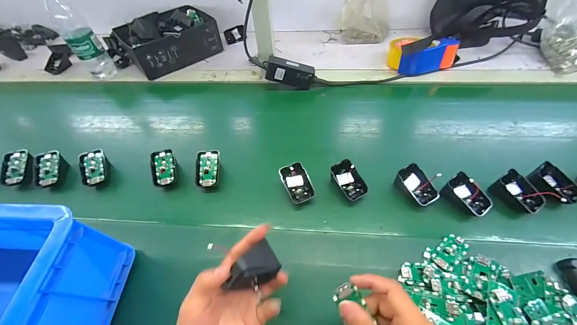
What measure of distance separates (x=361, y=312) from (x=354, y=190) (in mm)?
218

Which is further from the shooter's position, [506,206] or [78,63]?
[78,63]

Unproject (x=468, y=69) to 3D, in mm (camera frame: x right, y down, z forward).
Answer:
(478, -248, 660)

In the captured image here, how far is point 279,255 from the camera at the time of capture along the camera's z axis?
375 millimetres

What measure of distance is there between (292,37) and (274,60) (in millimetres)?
293

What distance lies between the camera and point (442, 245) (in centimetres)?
37.4

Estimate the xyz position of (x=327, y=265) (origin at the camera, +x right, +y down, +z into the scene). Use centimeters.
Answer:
(5.9, 15.4, 36.9)

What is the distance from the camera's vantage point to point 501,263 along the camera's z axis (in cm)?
35.6

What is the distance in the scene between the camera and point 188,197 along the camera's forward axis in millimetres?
485

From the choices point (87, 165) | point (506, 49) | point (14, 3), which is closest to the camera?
point (87, 165)

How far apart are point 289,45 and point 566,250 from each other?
0.761m

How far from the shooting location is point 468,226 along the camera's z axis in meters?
0.402

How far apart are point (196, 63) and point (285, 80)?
0.301 m

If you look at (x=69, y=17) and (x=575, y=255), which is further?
(x=69, y=17)

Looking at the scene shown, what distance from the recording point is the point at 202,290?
23.6 cm

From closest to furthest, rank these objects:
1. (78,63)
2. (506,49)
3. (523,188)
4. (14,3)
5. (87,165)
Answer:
(523,188) → (87,165) → (506,49) → (78,63) → (14,3)

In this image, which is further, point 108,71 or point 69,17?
point 108,71

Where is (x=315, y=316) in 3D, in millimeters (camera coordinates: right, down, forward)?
(38, 221, 356)

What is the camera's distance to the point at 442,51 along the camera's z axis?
0.603 m

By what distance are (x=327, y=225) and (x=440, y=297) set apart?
17.5cm

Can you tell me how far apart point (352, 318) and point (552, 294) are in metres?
0.294

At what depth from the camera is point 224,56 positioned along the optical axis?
0.755m

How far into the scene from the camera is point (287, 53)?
0.744 m
